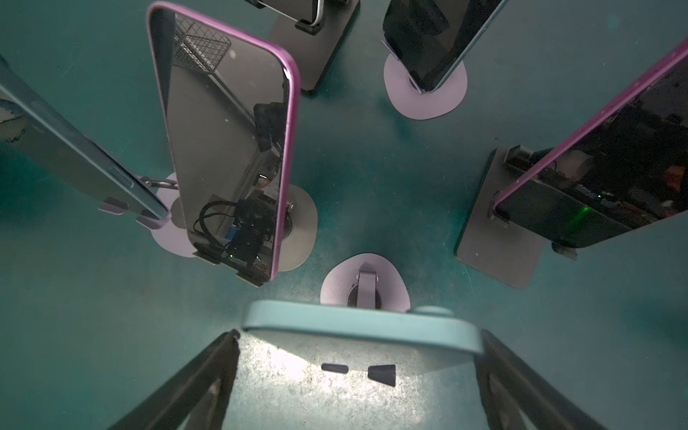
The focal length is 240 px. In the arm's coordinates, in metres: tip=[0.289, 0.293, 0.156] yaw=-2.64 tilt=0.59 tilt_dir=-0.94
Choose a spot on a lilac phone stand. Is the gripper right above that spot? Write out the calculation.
Lilac phone stand: at (364, 282)
Going straight down, the gripper lands at: (365, 283)
Offset right in the picture ≈ -0.001 m
Offset up in the picture ≈ 0.000 m
Picture right, in the arm's axes = (cos(yaw), sin(yaw)) = (cos(-2.64), sin(-2.64)) = (-0.877, -0.481)
Picture up, in the arm's axes = (-sin(yaw), cos(yaw)) = (0.481, -0.877)
Move = offset right × picture right + offset up × picture up = -0.001 × (-0.877, -0.481) + 0.000 × (0.481, -0.877) = (0.001, 0.000) m
Goal = tip + move = (0.289, 0.293) + (0.001, 0.000) = (0.290, 0.293) m
Length of the move = √(0.001² + 0.000²) = 0.001 m
Lined up (within 0.02 m)? 0.001 < 0.02, so yes
